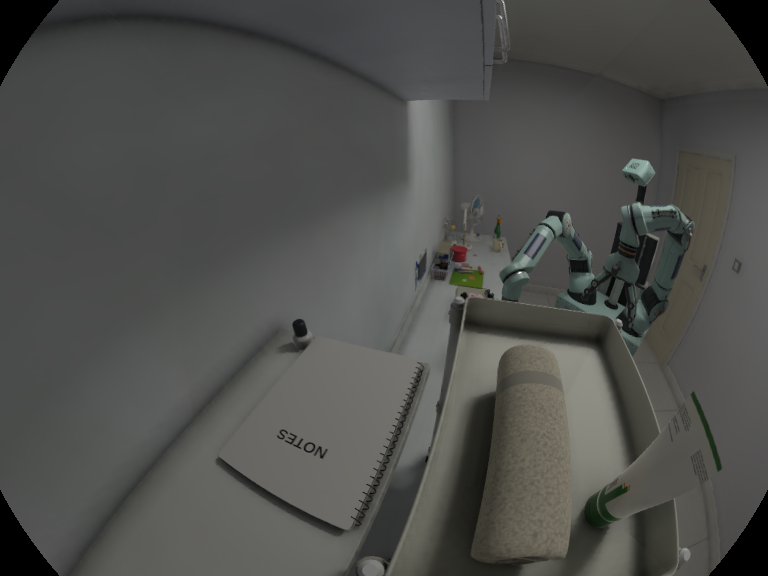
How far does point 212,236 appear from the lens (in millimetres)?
248

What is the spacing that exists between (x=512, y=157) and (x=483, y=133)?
0.381m

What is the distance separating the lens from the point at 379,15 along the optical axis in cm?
20.4

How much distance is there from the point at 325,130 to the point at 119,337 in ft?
1.454

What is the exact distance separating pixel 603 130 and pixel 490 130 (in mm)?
1268

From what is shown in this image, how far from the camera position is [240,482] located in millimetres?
174

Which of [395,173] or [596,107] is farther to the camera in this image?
[596,107]

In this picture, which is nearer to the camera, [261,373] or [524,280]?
[261,373]

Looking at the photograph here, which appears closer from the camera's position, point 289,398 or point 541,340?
point 289,398

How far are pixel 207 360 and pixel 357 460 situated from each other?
0.208m

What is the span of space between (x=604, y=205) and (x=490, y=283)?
198.5 centimetres

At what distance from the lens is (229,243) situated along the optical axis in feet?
0.899

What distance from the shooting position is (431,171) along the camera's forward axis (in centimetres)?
133.0

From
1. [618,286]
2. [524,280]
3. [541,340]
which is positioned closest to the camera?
[541,340]

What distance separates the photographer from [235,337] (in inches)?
11.79

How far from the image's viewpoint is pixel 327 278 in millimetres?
505

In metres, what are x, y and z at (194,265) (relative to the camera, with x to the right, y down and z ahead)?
(-0.205, -0.024, 0.231)

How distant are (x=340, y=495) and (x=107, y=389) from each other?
0.236m

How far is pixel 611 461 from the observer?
15.4 centimetres

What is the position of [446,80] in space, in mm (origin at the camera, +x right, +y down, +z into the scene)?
(160, -530, 508)

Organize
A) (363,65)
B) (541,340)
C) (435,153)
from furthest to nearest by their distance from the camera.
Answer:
1. (435,153)
2. (363,65)
3. (541,340)

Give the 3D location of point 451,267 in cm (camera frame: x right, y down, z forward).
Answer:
(45.4, -13.8, 171.5)

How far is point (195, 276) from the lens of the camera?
9.20 inches
